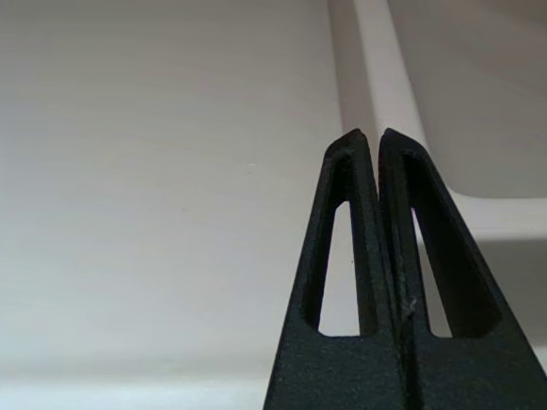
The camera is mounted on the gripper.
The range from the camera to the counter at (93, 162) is 29.3cm.
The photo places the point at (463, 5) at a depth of 43.9cm.
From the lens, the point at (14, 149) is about 30.0cm away.
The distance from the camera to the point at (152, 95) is 33.0cm.
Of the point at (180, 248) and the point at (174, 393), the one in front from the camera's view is the point at (174, 393).
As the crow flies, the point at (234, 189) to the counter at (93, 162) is 7.1cm.
